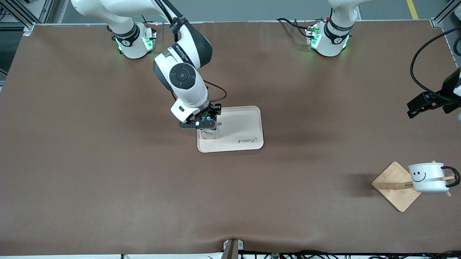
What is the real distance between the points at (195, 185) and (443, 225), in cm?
103.1
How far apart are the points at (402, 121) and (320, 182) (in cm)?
51.4
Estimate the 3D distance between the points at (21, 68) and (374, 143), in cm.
183.3
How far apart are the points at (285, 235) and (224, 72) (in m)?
0.815
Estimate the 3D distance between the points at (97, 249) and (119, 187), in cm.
25.3
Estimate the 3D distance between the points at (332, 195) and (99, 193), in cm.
101.2
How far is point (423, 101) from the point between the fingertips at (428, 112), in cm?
11.2
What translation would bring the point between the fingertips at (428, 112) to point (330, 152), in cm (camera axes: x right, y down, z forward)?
-6.7, 15.0, 45.2
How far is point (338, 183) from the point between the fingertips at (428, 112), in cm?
49.3
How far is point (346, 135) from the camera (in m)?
1.109
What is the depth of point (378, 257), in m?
0.938
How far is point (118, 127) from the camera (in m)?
1.147
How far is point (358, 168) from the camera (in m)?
1.054
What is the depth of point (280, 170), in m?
1.058
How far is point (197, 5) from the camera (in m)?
2.486
